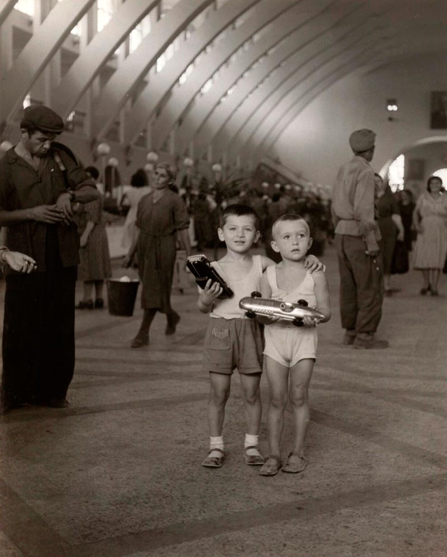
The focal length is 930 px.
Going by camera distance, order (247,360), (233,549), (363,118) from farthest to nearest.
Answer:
(363,118), (247,360), (233,549)

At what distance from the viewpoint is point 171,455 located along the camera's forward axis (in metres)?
4.09

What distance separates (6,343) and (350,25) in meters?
26.6

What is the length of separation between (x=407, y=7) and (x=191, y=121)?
8.09 m

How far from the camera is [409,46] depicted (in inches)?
1436

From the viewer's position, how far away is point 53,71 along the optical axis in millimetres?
20547

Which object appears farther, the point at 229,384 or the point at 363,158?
the point at 363,158

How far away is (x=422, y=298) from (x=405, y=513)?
8457 mm

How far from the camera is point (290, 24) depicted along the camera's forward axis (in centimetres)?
2703

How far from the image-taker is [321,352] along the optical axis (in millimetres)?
7074

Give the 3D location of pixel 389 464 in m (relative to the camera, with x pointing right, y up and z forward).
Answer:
(0.71, -0.80, 3.99)

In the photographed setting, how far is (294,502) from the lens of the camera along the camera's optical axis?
3.44 metres

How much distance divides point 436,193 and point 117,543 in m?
9.46

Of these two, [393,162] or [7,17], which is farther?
[393,162]

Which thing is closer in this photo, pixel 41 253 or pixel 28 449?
pixel 28 449

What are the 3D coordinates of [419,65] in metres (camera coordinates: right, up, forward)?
(8.65, 9.44, 41.12)

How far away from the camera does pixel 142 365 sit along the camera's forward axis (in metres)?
6.38

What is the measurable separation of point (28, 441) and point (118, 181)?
72.0ft

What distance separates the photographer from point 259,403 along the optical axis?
393 centimetres

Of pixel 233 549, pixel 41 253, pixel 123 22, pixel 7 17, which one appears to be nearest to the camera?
pixel 233 549

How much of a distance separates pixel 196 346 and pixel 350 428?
2803 millimetres

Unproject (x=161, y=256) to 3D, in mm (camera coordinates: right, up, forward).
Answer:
(-488, 174, 7359)

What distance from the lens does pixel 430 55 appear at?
134 feet
